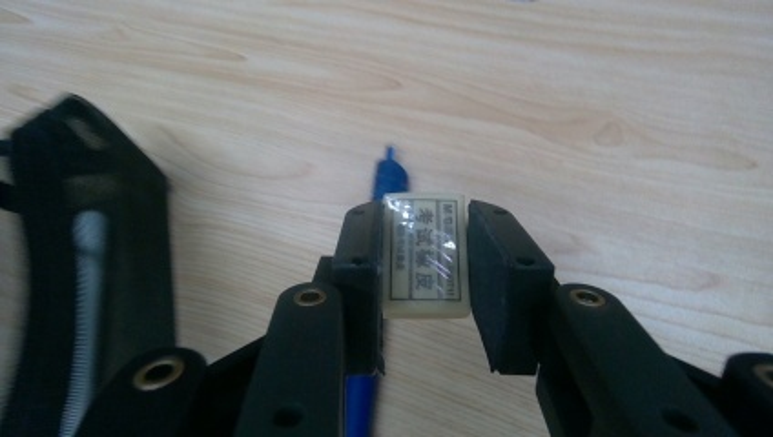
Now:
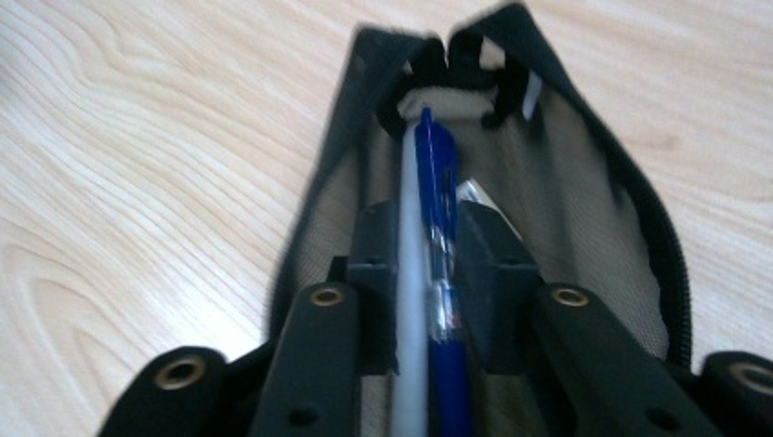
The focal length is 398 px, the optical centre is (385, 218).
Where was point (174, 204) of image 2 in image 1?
out of view
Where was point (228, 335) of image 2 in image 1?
out of view
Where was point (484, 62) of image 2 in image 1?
[91, 146]
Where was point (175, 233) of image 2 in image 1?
out of view
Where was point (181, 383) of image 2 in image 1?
on the gripper
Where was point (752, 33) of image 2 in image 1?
[370, 64]
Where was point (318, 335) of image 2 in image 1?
on the gripper
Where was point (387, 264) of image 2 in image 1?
on the gripper
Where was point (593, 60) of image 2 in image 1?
[249, 112]
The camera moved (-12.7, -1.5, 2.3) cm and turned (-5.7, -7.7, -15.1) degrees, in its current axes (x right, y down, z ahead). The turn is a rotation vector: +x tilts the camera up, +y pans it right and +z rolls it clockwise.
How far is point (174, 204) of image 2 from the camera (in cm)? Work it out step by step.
Same point in image 1: out of view, so can't triangulate
Depth by eye ≈ 19.5 cm
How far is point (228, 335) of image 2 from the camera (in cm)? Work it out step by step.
Same point in image 1: out of view, so can't triangulate
Depth by eye ≈ 16.7 cm
